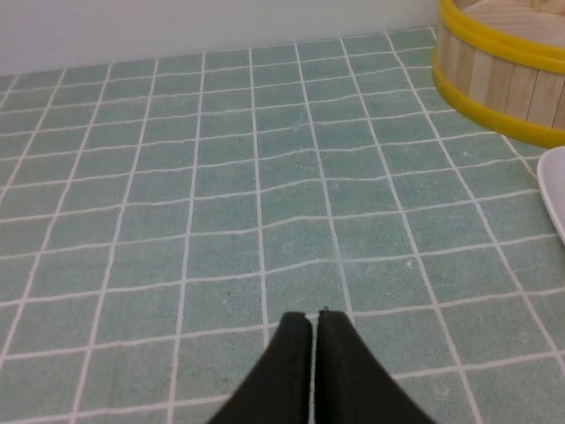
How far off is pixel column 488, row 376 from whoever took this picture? 25.0 centimetres
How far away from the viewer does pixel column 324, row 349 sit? 9.6 centimetres
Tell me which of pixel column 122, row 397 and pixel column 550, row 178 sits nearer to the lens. Pixel column 122, row 397
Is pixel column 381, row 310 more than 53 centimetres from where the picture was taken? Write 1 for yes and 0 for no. 0
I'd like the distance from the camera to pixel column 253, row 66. 51.4 centimetres
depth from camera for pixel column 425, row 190 35.6 centimetres
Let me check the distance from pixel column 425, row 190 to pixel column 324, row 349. 27.7 centimetres
